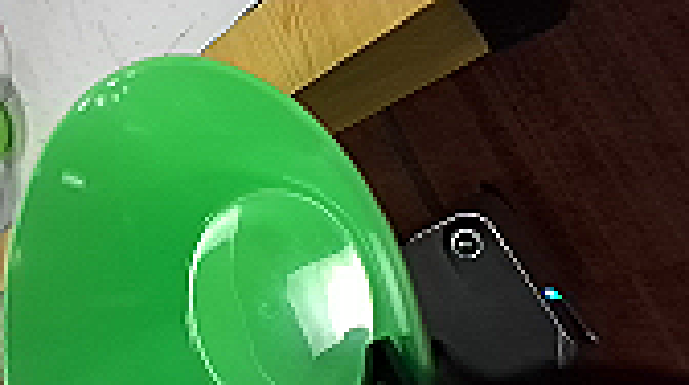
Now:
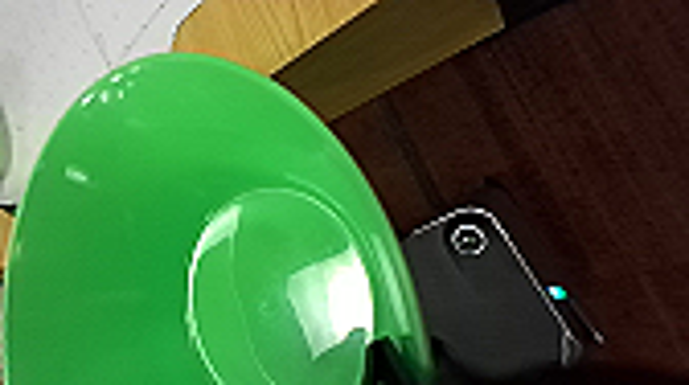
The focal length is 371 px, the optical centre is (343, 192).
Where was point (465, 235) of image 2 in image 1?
[461, 239]
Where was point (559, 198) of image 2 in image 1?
[553, 203]
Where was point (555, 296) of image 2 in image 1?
[551, 297]
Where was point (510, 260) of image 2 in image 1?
[506, 263]
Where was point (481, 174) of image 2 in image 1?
[478, 180]
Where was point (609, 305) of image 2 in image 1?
[603, 306]
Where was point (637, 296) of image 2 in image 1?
[631, 298]
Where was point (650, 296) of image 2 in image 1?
[643, 297]
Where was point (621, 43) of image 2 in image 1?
[608, 53]
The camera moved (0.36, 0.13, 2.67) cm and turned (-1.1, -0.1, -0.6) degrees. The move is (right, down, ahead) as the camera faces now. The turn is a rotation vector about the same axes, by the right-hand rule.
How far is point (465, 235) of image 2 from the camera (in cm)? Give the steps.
Same point in image 1: (461, 239)
Lens distortion: small
Corrected for the turn = (461, 239) rotated by (1.1, 0.1, 0.6) degrees = (461, 233)
Parallax in x = 461 - 465 = -4 px, too small to triangulate
Depth by eye: about 64.0 cm
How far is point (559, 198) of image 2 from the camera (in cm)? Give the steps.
Same point in image 1: (553, 203)
Lens distortion: small
Corrected for the turn = (553, 203) rotated by (1.1, 0.1, 0.6) degrees = (554, 198)
Parallax in x = 554 - 559 = -5 px, too small to triangulate
Depth by eye: about 82.8 cm
